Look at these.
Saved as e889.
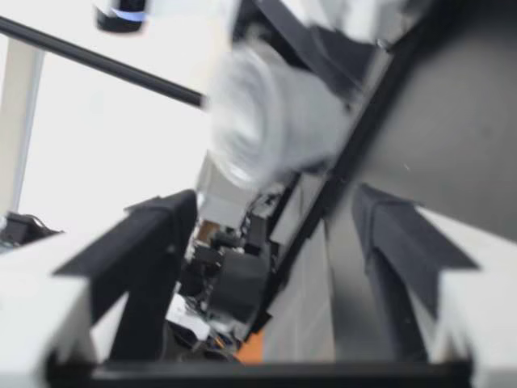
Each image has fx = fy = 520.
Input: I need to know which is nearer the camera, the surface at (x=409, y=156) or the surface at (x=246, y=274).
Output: The surface at (x=409, y=156)
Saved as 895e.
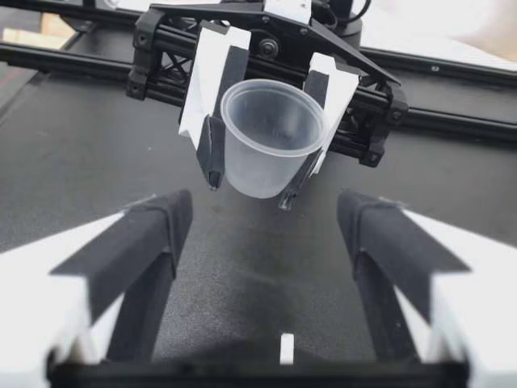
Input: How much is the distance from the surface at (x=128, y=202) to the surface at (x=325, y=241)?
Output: 179 mm
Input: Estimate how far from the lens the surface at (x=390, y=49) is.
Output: 823 mm
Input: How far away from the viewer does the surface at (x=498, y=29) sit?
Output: 840 mm
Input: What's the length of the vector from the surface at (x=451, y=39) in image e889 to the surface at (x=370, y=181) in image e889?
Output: 159 mm
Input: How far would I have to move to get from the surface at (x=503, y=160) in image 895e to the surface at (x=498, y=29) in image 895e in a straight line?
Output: 337 mm
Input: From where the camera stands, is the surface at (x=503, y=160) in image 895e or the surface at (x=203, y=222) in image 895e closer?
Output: The surface at (x=203, y=222) in image 895e
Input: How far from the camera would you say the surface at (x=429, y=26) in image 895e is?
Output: 870 mm
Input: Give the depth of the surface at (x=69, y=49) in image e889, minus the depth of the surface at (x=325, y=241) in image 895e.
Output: 283 mm
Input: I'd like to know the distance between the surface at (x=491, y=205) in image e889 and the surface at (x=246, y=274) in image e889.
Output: 471 mm
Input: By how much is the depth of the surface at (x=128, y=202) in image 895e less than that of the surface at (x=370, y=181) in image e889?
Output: 84 mm
